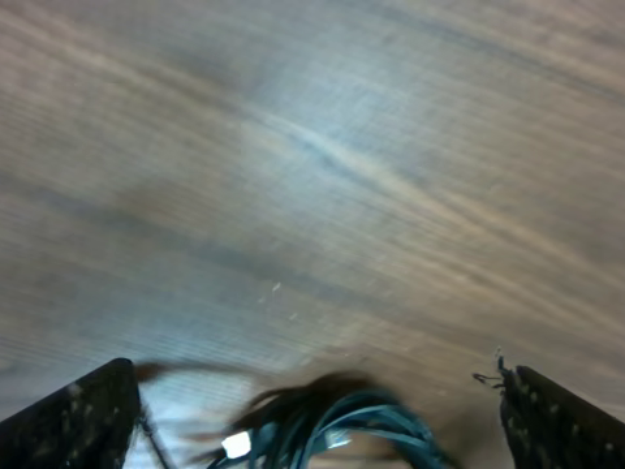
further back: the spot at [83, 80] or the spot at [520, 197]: the spot at [520, 197]
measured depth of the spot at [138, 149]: 20 centimetres
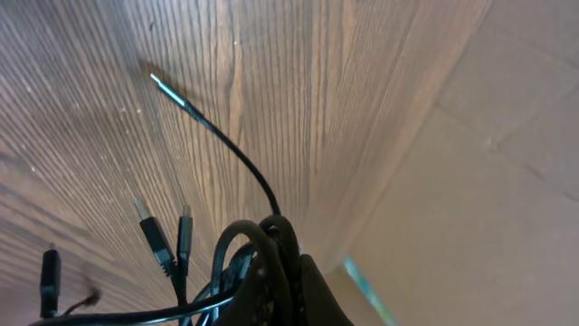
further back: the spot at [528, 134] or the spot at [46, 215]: the spot at [528, 134]
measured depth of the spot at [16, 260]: 25 centimetres
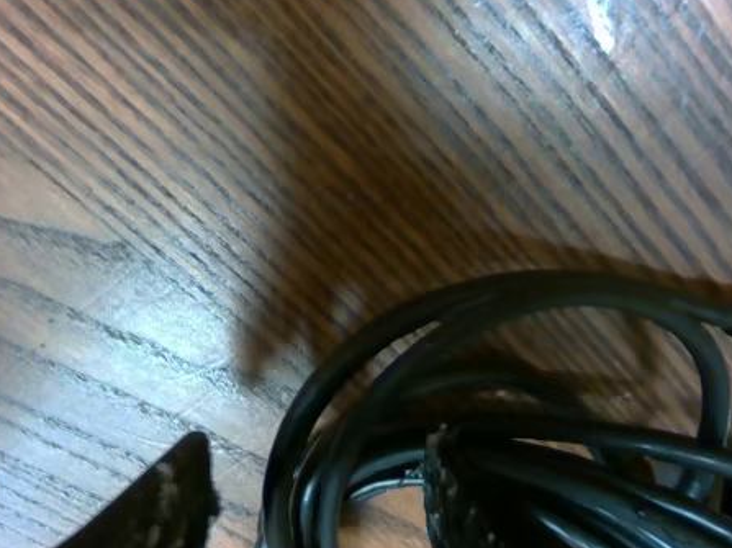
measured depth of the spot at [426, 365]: 10 centimetres
